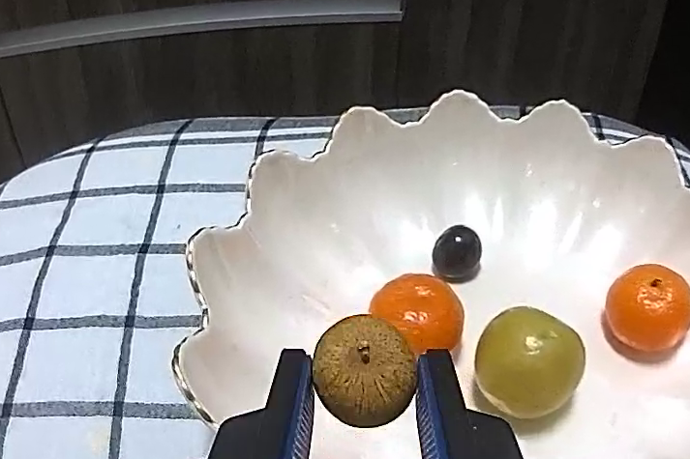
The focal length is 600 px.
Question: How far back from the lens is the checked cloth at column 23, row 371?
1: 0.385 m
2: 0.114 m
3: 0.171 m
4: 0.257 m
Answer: 4: 0.257 m

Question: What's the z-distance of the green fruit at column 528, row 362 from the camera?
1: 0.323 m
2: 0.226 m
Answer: 2: 0.226 m

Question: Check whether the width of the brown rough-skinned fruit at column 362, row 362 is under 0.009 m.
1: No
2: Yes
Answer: 1: No

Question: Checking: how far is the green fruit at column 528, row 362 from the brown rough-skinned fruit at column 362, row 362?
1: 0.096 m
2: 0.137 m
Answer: 2: 0.137 m

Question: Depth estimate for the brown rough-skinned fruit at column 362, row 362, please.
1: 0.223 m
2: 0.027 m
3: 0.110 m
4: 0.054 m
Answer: 3: 0.110 m

